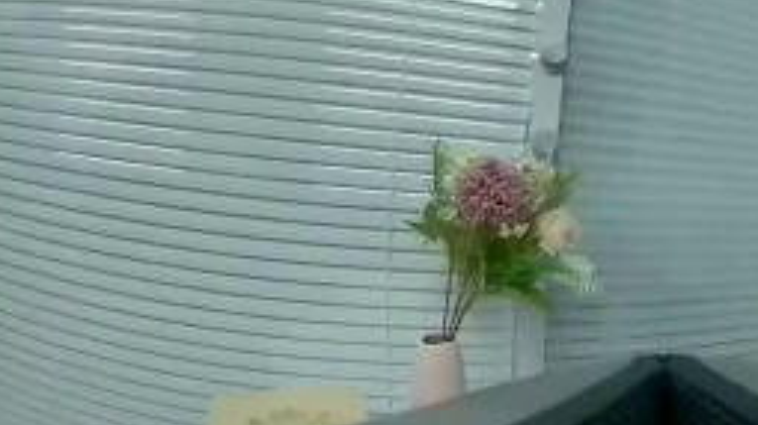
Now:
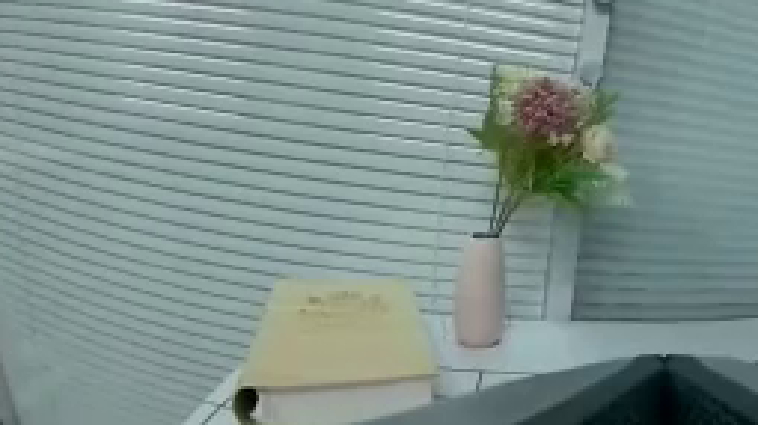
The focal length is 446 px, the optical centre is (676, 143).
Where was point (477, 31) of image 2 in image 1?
[422, 97]
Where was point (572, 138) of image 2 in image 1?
[526, 227]
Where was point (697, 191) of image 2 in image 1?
[666, 258]
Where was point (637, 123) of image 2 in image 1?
[597, 188]
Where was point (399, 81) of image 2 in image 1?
[335, 158]
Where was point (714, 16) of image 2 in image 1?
[675, 69]
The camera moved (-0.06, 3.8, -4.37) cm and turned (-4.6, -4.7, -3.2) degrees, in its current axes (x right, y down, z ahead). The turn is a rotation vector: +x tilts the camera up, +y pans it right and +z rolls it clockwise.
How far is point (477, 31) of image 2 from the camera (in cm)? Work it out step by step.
Match in image 1: (422, 97)
Lens distortion: too large to triangulate
Depth ≈ 54.0 cm
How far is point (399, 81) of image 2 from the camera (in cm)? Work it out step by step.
Match in image 1: (335, 158)
Lens distortion: too large to triangulate
Depth ≈ 51.1 cm
